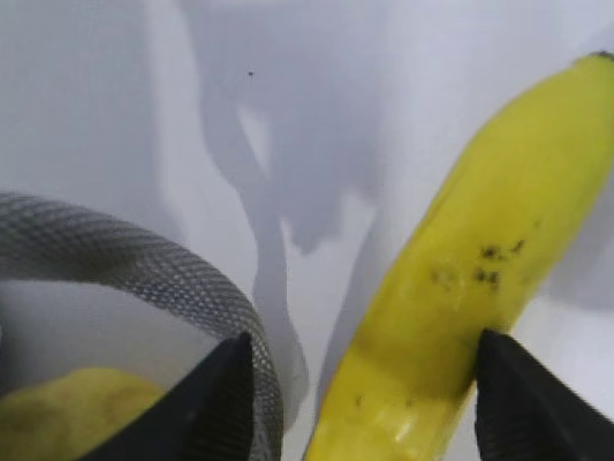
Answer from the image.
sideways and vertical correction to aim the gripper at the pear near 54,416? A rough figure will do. left by 3 in; down by 1 in
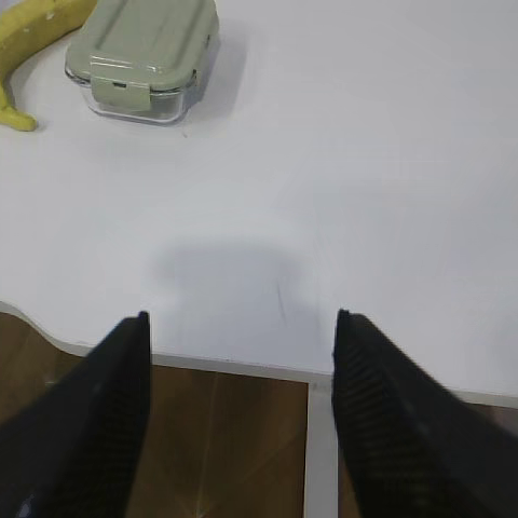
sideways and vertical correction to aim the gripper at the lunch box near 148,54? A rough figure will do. left by 3 in; up by 1 in
